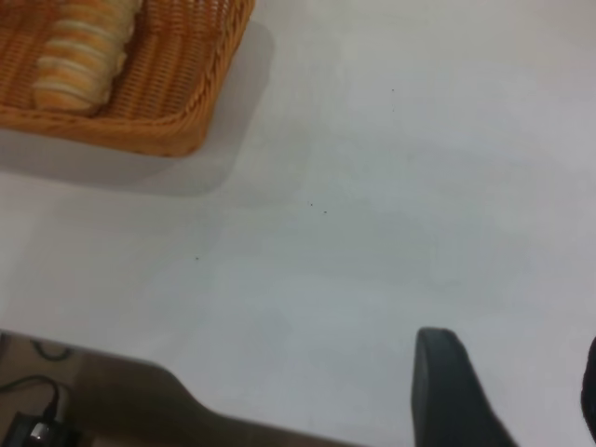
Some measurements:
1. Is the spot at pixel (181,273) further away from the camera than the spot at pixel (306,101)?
Nope
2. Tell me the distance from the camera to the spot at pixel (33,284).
44.4 cm
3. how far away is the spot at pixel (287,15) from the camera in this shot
55.6 cm
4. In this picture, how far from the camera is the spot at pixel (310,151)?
48.8 cm
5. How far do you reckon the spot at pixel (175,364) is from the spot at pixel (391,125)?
26.9 cm
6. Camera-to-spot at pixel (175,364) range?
41.3 cm
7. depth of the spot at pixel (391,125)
49.7 cm
